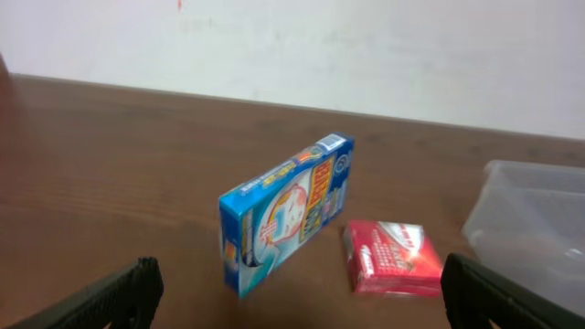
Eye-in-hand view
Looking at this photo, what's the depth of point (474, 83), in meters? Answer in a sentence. The z-distance from the camera to point (474, 83) is 0.587 m.
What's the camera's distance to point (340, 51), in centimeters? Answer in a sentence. From the lens, point (340, 51) is about 55.7 cm away.
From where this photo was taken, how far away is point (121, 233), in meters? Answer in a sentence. Measured from the camera, point (121, 233) is 0.310 m away.
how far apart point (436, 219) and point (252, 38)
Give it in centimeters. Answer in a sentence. The distance from point (436, 219) to point (252, 38) is 43.4 cm.
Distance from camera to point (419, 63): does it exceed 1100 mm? No
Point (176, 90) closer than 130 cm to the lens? Yes
